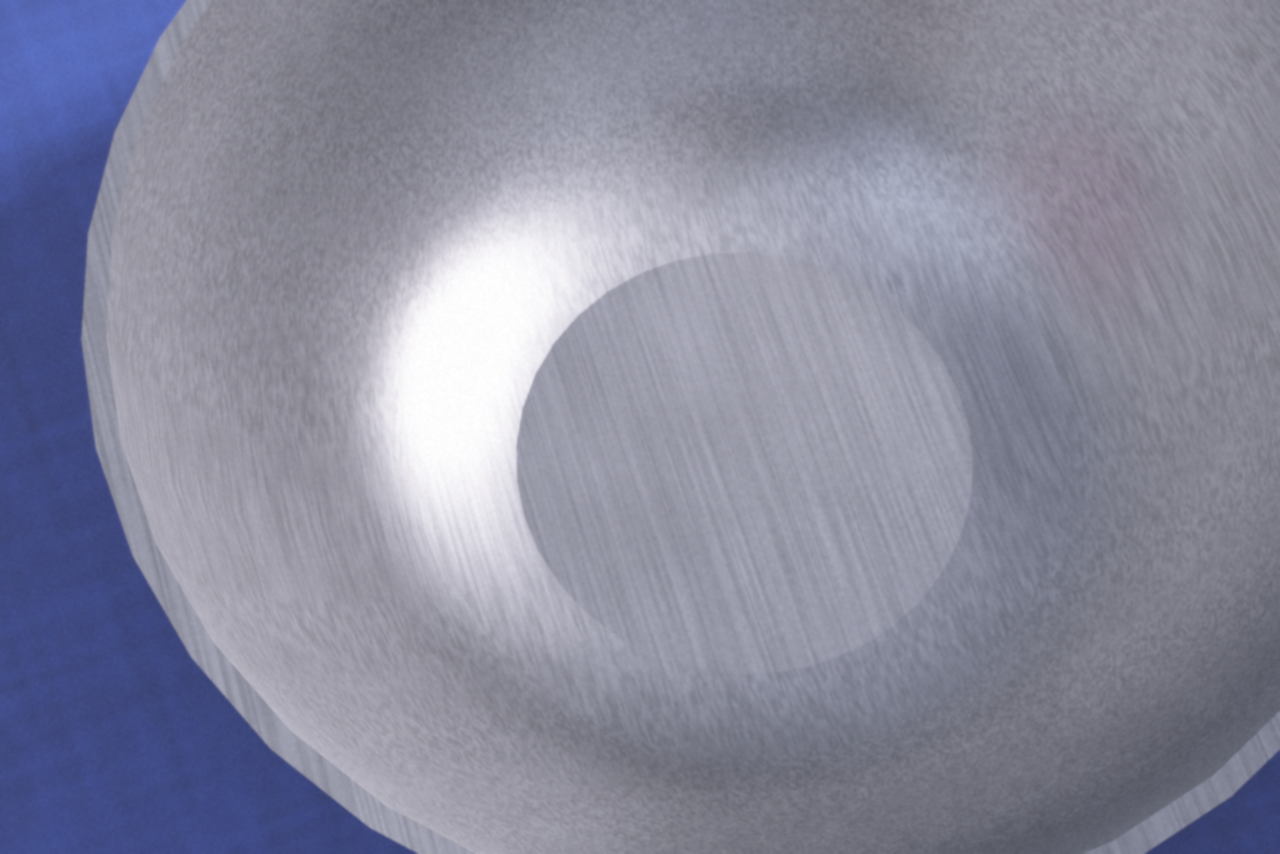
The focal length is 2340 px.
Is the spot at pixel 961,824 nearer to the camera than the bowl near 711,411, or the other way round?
spot at pixel 961,824

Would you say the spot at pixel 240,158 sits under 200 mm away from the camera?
no

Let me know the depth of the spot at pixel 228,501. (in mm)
310

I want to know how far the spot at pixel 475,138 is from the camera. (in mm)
351

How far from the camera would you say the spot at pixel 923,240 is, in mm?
359

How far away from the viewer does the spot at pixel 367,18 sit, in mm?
334

